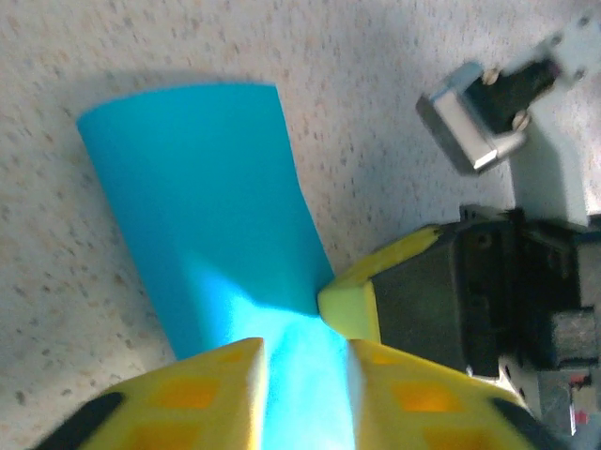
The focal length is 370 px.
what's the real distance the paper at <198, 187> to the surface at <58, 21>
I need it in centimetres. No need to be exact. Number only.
8

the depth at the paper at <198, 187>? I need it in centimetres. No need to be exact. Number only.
14

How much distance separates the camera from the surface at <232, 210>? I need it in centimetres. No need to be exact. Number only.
15

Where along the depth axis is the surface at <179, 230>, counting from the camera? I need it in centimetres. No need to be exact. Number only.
14

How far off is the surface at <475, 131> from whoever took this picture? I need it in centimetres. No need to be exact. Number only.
14

